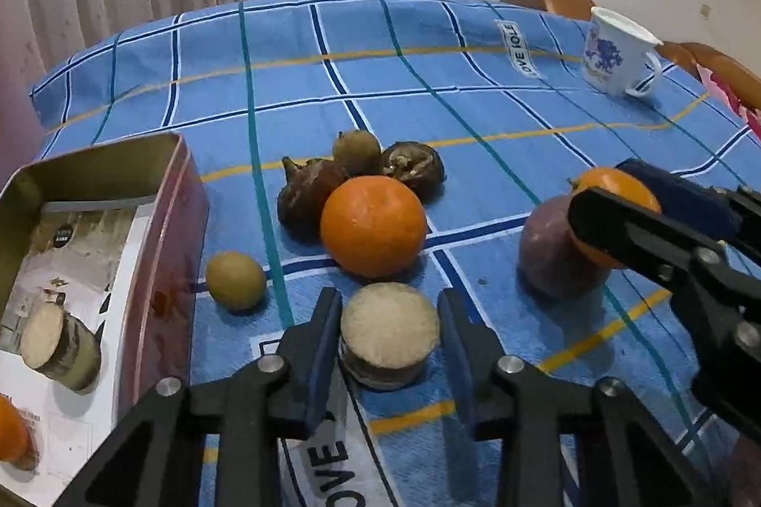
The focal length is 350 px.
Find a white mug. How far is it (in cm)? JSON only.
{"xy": [619, 45], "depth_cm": 31.1}
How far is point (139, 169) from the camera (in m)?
0.164
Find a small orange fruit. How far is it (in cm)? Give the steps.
Location: (372, 220)
Edges: (323, 209), (423, 242)
Apparent span = √((423 − 323)² + (242 − 209)²) = 105 px
True span ≈ 4.5 cm
Depth = focal length × true span / apparent span = 350 × 4.5 / 105 = 15.0 cm
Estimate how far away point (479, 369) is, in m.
0.078
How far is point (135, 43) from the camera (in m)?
0.274
